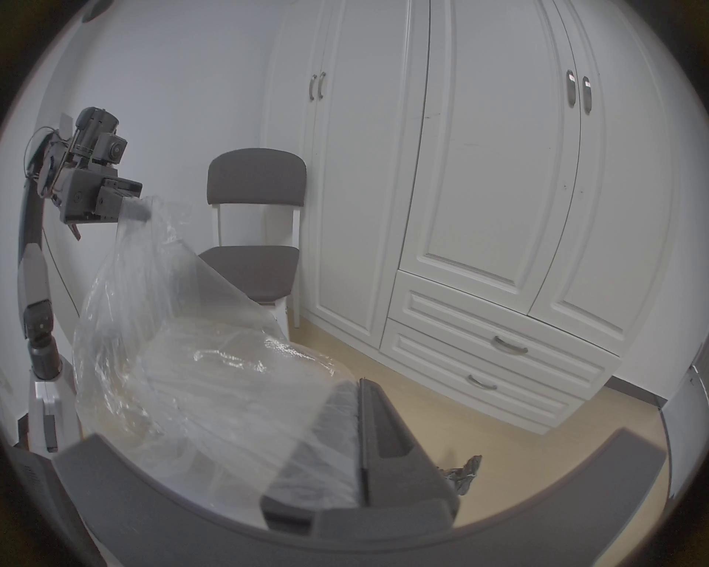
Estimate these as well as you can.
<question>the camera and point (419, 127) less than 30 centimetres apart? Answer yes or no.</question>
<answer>No.</answer>
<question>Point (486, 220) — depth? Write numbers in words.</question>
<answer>Forty centimetres.</answer>
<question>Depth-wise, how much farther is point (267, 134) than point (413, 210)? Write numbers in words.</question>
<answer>Twenty-one centimetres.</answer>
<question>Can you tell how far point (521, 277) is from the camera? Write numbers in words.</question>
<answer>Thirty-nine centimetres.</answer>
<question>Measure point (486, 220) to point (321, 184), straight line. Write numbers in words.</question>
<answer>Fifty-five centimetres.</answer>
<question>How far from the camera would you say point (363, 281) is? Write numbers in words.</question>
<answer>Sixty-nine centimetres.</answer>
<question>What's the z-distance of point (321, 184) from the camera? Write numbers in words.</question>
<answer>Sixty-four centimetres.</answer>
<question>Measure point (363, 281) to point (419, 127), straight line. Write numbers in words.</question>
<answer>Fifty-one centimetres.</answer>
